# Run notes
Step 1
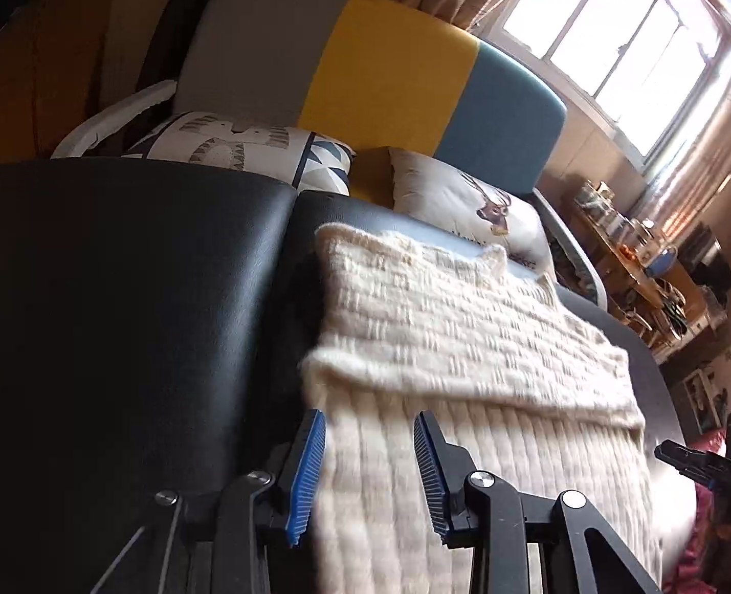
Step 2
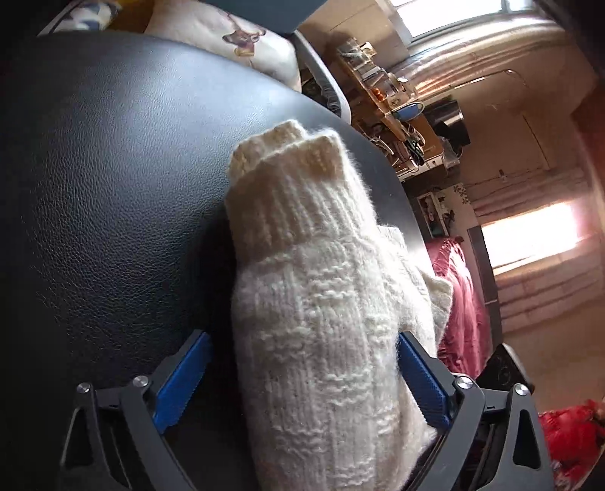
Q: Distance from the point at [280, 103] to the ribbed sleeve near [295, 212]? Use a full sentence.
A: The ribbed sleeve near [295, 212] and the point at [280, 103] are 25 cm apart.
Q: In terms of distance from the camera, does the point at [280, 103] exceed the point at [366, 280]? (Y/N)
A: Y
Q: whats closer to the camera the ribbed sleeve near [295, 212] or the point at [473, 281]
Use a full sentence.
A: In the depth comparison of the ribbed sleeve near [295, 212] and the point at [473, 281], the closer one is the ribbed sleeve near [295, 212].
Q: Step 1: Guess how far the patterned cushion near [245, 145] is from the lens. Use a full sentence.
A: In camera coordinates, the patterned cushion near [245, 145] has a depth of 54 cm.
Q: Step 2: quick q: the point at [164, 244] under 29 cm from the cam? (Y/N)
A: Y
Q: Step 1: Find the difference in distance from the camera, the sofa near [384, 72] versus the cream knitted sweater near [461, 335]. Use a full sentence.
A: Measured from the camera, the sofa near [384, 72] sits behind the cream knitted sweater near [461, 335] by 43 cm.
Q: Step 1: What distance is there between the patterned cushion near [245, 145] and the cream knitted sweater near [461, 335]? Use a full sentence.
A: The Euclidean distance from the patterned cushion near [245, 145] to the cream knitted sweater near [461, 335] measures 55 cm.
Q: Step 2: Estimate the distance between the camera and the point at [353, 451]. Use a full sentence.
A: The z-distance from the camera to the point at [353, 451] is 8 cm.
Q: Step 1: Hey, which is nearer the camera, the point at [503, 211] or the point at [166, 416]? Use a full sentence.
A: Of the point at [503, 211] and the point at [166, 416], nearest the camera position is the point at [166, 416].
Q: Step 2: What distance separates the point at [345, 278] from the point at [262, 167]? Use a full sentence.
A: The actual distance between the point at [345, 278] and the point at [262, 167] is close to 7 cm.
